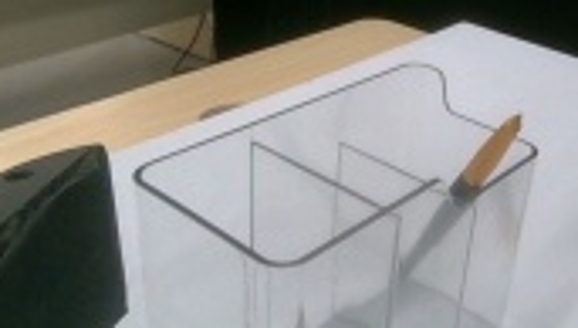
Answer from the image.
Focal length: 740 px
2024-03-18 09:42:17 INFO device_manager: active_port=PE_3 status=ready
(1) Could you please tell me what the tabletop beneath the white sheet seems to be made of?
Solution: It seems to be made of light-coloured wood.
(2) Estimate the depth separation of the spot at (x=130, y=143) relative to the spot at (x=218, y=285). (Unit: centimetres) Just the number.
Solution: 28
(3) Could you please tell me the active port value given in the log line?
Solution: The active port value is PE_3.
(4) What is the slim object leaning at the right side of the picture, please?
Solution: Possibly a brush or pen, with an orange-brown tip
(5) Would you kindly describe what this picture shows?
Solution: A clear, divided organizer holding a slim item with an orange-brown tip stands on a white sheet on a table, with a dark object at the left edge.
